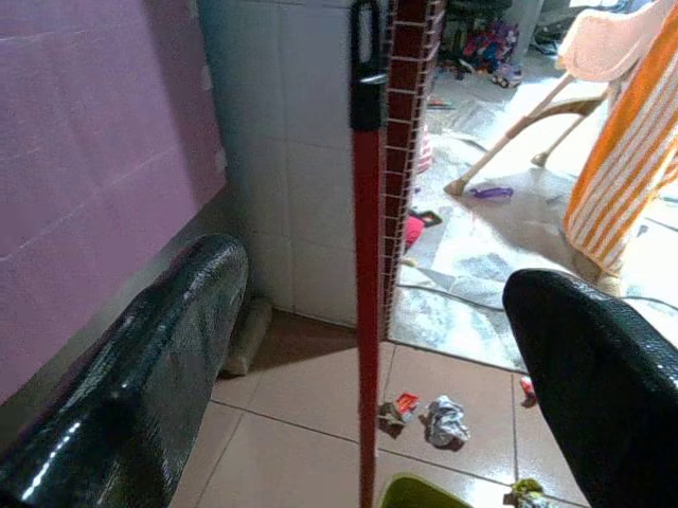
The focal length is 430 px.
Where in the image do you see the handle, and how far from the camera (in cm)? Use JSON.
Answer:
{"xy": [367, 318], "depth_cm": 39.1}

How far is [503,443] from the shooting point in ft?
3.02

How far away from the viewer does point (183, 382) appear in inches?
2.77

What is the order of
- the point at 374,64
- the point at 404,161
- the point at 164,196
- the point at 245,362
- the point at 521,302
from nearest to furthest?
1. the point at 521,302
2. the point at 374,64
3. the point at 164,196
4. the point at 404,161
5. the point at 245,362

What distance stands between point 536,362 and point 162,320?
7.3 centimetres

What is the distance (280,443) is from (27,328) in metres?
0.60

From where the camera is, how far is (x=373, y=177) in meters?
0.30

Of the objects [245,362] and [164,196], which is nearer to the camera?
[164,196]

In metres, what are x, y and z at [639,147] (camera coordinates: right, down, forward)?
(0.800, -0.286, 1.150)

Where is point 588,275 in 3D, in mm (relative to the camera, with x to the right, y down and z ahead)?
(765, 69, 1329)

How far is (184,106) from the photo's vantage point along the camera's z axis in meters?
0.65

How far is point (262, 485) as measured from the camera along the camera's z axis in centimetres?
84.8

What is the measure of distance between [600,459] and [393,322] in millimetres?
1102

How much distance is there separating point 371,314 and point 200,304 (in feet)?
1.05

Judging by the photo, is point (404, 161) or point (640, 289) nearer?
point (404, 161)

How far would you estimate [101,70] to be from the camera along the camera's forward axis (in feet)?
1.60

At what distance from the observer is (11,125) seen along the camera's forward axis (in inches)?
15.68

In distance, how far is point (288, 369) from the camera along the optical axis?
1.04m
